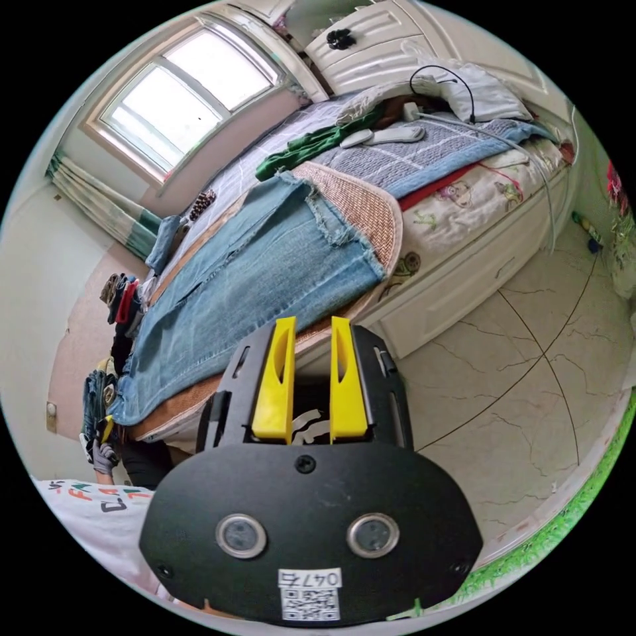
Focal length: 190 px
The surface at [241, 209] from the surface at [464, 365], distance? ~1045 millimeters
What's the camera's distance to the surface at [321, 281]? ~253 millimeters
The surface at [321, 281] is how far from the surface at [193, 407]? ~349 millimeters
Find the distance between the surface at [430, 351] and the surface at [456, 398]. ~224 millimeters
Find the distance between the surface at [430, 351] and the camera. ~687 millimeters
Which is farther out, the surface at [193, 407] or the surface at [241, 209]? the surface at [241, 209]
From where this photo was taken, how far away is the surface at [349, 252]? ~247 millimeters
